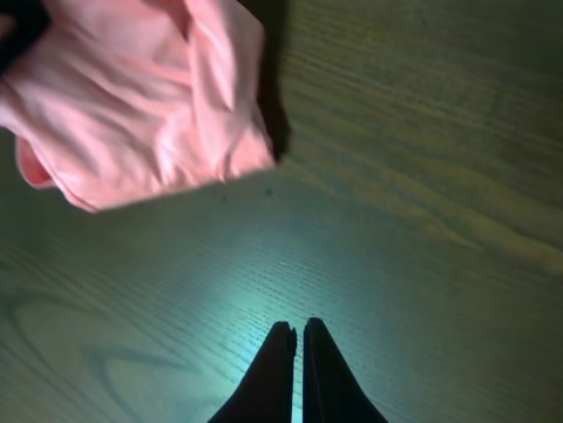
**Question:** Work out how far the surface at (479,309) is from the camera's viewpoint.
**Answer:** 26.1cm

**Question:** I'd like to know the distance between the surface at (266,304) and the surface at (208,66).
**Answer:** 18.4cm

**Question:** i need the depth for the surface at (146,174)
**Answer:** 29.5cm

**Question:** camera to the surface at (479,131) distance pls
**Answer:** 25.9cm

